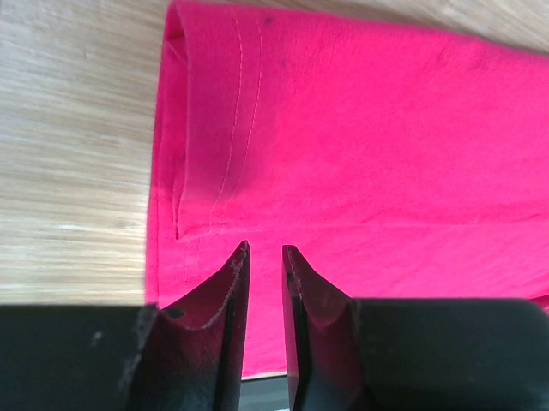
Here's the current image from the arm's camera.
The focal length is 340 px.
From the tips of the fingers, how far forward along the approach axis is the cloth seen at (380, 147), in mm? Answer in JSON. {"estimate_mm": 44}
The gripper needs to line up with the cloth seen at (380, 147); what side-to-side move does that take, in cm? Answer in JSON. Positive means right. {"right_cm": 5.5}
